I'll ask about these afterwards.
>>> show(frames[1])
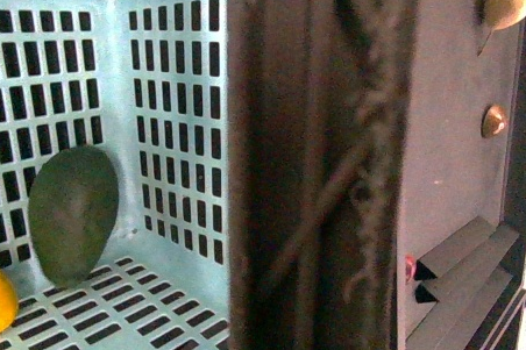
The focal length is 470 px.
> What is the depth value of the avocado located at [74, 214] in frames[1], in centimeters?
30.7 centimetres.
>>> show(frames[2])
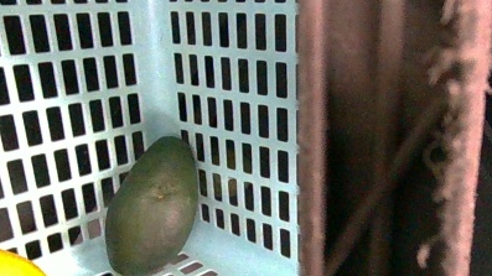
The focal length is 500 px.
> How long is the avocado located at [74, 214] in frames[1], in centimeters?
9.6 centimetres.
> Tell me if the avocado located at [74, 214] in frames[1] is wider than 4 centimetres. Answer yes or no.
Yes.
